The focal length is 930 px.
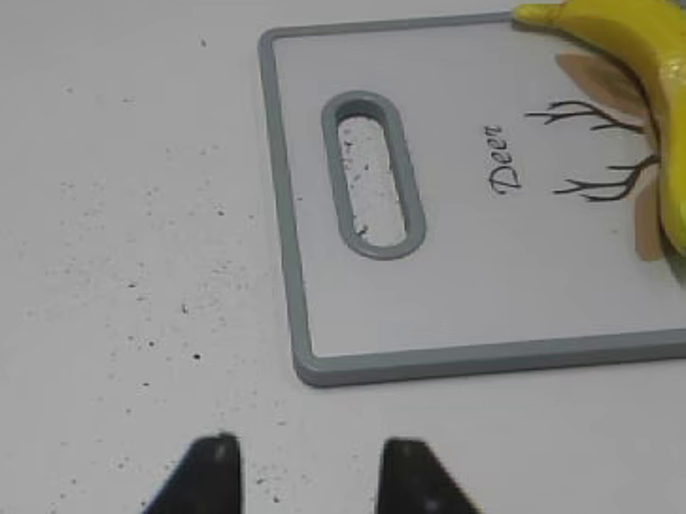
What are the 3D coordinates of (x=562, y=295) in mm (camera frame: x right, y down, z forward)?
(94, 17, 407)

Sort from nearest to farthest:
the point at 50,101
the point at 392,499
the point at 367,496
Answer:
the point at 392,499, the point at 367,496, the point at 50,101

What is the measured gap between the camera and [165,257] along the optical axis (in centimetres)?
41.9

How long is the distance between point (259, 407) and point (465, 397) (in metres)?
0.084

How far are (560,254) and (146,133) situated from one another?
0.691 ft

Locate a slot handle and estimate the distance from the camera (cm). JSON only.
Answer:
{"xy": [373, 174], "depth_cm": 45.2}

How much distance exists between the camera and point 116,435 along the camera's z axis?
0.364 metres

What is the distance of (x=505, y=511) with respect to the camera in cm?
35.3

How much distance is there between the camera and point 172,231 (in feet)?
1.405

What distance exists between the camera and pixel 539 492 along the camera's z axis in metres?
0.359

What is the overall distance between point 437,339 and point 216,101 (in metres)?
0.182

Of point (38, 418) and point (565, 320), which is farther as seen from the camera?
point (565, 320)

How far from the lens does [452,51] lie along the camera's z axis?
505mm

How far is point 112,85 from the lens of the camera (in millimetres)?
487

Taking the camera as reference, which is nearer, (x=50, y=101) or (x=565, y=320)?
(x=565, y=320)

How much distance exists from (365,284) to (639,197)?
0.138 metres

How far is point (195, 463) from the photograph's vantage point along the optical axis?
0.106 m

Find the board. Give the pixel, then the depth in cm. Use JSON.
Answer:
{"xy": [307, 178], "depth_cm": 44.6}

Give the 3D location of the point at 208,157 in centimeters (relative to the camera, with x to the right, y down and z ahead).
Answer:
(-6.7, -4.9, 45.8)
